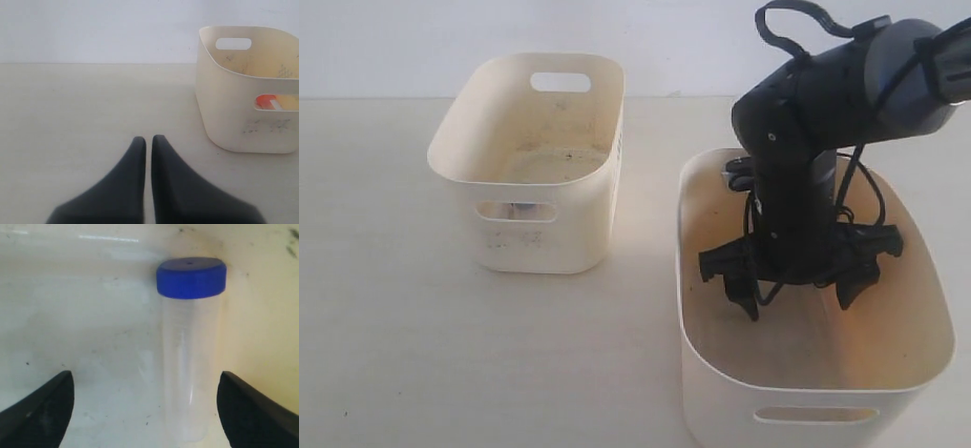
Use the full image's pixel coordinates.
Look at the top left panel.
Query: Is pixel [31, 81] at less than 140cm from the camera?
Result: yes
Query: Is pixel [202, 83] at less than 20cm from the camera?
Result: no
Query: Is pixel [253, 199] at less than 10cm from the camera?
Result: no
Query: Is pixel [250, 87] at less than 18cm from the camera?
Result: no
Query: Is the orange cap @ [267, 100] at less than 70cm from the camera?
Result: yes
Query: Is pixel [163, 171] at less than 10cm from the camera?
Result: yes
